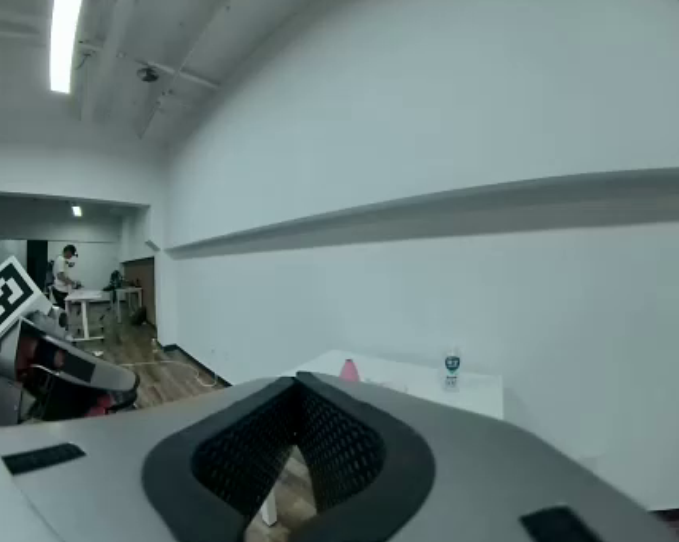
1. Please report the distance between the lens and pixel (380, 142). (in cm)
100.2cm.
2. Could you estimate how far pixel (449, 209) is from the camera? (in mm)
998mm.
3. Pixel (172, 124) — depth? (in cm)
238.5cm.
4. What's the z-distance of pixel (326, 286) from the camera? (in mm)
1380mm.
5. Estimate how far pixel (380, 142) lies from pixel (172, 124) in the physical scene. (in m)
3.043m.
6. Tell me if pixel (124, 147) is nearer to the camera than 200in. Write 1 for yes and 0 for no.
1
